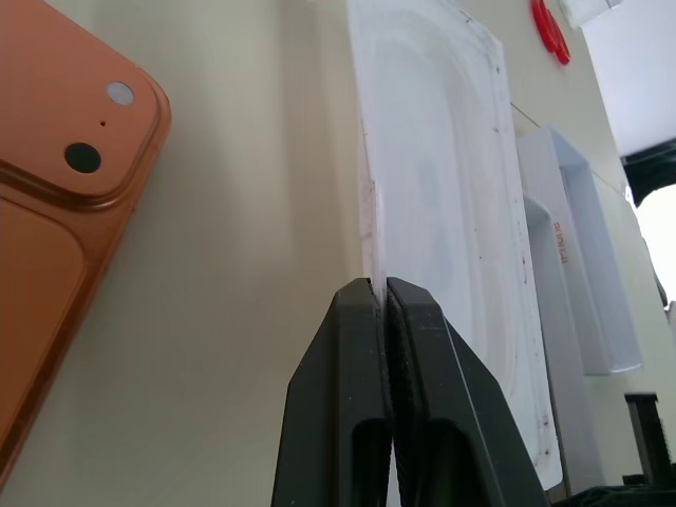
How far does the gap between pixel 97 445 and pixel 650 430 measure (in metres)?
0.26

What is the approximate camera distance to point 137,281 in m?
0.10

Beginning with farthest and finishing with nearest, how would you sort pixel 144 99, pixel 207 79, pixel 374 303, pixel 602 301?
1. pixel 602 301
2. pixel 207 79
3. pixel 144 99
4. pixel 374 303

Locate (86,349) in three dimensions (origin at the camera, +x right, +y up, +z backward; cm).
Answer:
(-5.5, -2.1, -9.0)

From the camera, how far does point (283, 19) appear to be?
16.8 centimetres

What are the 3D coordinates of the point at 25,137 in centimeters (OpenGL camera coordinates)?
(-6.5, 2.4, -8.6)

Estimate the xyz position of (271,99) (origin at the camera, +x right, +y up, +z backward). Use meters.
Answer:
(-0.024, 0.056, -0.151)

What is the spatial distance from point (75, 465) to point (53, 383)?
0.056 feet

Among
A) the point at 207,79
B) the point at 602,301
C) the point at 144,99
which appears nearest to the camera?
the point at 144,99

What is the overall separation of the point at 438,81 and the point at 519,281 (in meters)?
0.08

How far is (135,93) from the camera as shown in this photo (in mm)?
103

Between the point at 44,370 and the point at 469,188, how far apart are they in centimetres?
14.5

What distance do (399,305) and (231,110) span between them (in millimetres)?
94

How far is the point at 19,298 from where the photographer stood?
0.08 metres

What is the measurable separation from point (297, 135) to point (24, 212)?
9.4 cm

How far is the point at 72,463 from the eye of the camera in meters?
0.08

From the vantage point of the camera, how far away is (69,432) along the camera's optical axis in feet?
0.28

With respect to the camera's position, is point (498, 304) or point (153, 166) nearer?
point (153, 166)

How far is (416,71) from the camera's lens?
0.513 feet

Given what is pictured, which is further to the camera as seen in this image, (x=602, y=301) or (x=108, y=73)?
(x=602, y=301)

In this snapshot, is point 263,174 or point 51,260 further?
point 263,174

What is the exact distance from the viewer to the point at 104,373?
0.09m

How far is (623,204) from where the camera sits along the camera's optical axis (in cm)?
57.3
